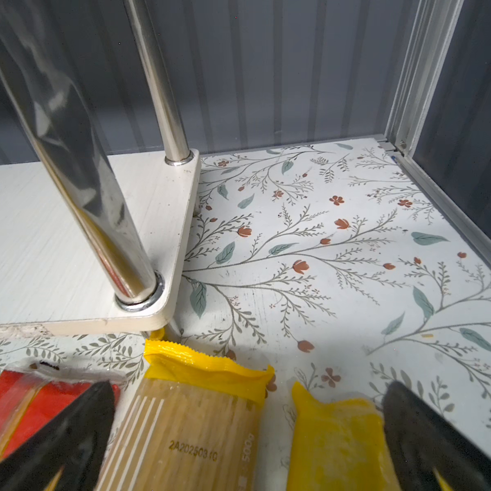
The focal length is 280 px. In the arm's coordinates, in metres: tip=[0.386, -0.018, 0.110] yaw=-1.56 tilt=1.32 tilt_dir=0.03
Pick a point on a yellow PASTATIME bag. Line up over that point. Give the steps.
Yellow PASTATIME bag: pixel (186, 438)
Going straight down, the gripper lands at: (254, 464)
Error right in the image: about -0.038 m
Error up in the image: about 0.010 m
Image right, in the arm's axes = (cos(yaw), sin(yaw)) = (cos(-1.56), sin(-1.56)) = (0.011, -1.000)
Image up, in the arm's axes = (-sin(yaw), cos(yaw)) = (1.000, 0.011)
Move = error right * image right + error up * image up = -0.038 * (0.011, -1.000) + 0.010 * (1.000, 0.011) = (0.010, 0.038) m
Goal = tip + move = (0.386, -0.018) + (0.010, 0.038) = (0.396, 0.020) m
Distance to move = sqrt(0.010^2 + 0.038^2) = 0.039 m
Lined up already (within 0.02 m)? 0.039 >= 0.02, so no
